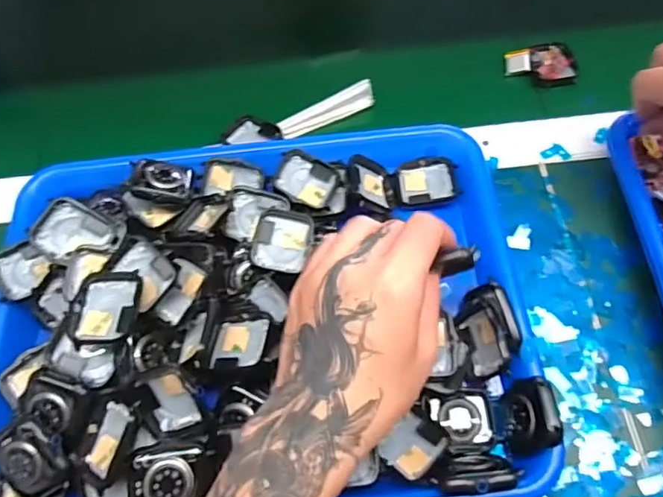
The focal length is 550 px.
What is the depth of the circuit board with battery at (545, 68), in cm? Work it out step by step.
Edge pixels: (504, 70), (576, 63)
True size ≈ 6.3 cm
Apparent size = √((576 - 504)² + (70 - 63)²) = 72 px
Distance from the camera = focal length × true size / apparent size = 550 × 6.3 / 72 = 48.1 cm
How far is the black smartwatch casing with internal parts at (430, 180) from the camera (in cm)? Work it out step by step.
Edge pixels: (395, 183), (457, 183)
True size ≈ 4.6 cm
Apparent size = 457 - 395 = 62 px
Distance from the camera = focal length × true size / apparent size = 550 × 4.6 / 62 = 40.8 cm
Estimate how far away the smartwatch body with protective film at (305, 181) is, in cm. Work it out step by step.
Edge pixels: (278, 169), (333, 194)
True size ≈ 4.3 cm
Apparent size = √((333 - 278)² + (194 - 169)²) = 60 px
Distance from the camera = focal length × true size / apparent size = 550 × 4.3 / 60 = 39.4 cm
